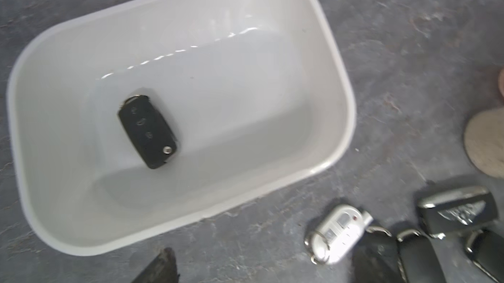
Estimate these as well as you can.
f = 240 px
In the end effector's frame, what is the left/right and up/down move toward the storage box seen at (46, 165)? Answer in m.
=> 0.171 meters to the left, then 0.026 meters down
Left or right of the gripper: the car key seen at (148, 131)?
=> left
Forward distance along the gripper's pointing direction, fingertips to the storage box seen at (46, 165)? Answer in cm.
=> 9.2 centimeters
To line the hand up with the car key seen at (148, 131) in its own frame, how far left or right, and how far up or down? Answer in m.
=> 0.107 meters to the left, then 0.020 meters down
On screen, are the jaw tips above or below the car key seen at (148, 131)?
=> below
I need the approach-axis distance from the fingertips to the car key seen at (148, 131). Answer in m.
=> 0.132 meters
